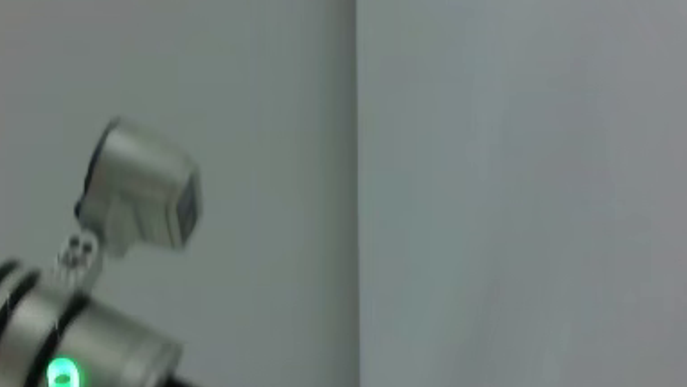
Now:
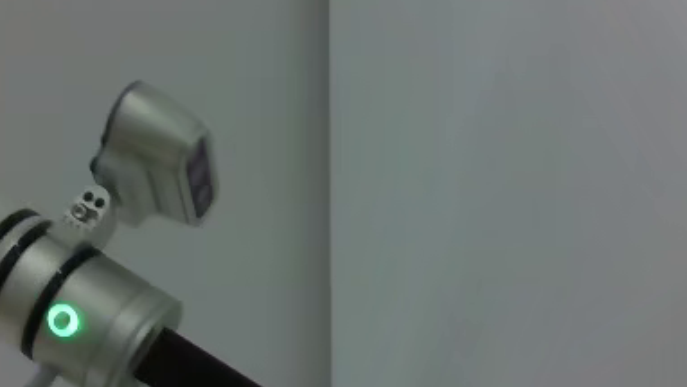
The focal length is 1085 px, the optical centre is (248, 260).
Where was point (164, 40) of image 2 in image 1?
[190, 32]
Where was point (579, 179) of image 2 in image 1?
[611, 165]
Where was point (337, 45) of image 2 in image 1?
[363, 36]
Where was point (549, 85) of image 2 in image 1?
[579, 71]
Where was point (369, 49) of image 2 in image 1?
[396, 39]
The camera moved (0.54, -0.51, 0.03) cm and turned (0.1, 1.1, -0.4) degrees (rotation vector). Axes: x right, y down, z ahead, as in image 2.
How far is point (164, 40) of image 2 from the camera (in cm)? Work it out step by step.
In image 1: (190, 32)
Lens distortion: small
Without the rotation = (190, 32) rotated by (-0.1, -1.1, 0.4) degrees = (171, 33)
Parallax in x = 171 − 164 = 7 px, too small to triangulate
Depth by eye ≈ 82.4 cm
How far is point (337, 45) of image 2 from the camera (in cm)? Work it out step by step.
In image 1: (363, 36)
Lens distortion: small
Without the rotation = (363, 36) rotated by (-0.1, -1.1, 0.4) degrees = (343, 39)
Parallax in x = 343 − 337 = 6 px, too small to triangulate
Depth by eye ≈ 87.4 cm
